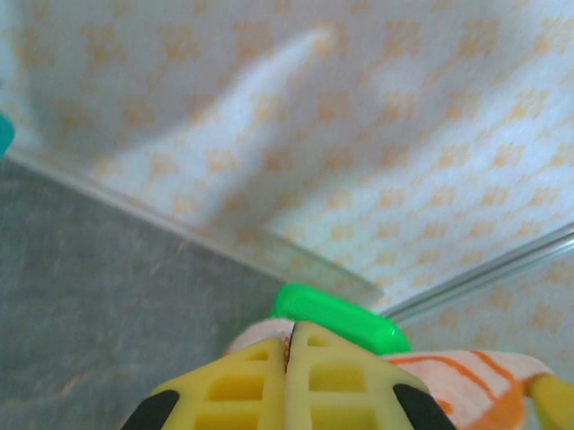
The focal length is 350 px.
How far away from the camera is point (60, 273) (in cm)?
47.4

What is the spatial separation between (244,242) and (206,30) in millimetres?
411

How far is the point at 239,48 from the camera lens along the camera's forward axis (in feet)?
1.46

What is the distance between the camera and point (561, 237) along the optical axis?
2.283 feet

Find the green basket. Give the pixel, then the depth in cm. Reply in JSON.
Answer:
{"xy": [341, 318], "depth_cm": 71.6}

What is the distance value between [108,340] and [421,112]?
0.54 meters

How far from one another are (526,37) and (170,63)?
0.45 metres

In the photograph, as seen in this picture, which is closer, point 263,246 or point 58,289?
point 58,289

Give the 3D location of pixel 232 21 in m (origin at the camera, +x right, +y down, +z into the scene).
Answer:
(-0.060, -0.234, 0.420)

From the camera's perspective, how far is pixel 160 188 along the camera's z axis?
0.61 m

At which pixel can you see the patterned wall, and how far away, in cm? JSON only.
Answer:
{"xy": [359, 134], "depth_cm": 54.1}

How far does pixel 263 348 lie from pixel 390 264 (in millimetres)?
761

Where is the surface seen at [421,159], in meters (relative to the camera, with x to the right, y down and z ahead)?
(0.227, -0.093, 0.576)

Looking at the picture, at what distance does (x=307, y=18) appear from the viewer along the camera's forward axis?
420mm

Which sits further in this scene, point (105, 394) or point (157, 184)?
point (157, 184)

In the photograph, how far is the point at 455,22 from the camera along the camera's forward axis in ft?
1.40

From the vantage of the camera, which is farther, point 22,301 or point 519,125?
point 519,125

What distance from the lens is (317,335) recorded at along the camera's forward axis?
0.282ft

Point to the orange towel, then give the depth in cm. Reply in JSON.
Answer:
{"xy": [466, 381], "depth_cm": 20.5}

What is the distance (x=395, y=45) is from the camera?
1.456ft
